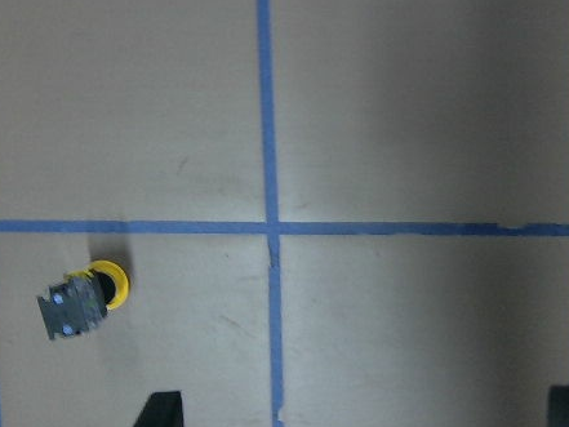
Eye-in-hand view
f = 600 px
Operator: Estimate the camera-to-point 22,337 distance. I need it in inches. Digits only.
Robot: 20.5
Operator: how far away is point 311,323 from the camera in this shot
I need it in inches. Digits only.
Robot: 19.4
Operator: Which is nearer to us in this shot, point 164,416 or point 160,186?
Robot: point 164,416
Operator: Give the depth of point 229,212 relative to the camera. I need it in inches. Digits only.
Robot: 19.1
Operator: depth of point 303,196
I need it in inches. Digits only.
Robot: 18.7
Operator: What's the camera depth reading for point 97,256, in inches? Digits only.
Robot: 19.8
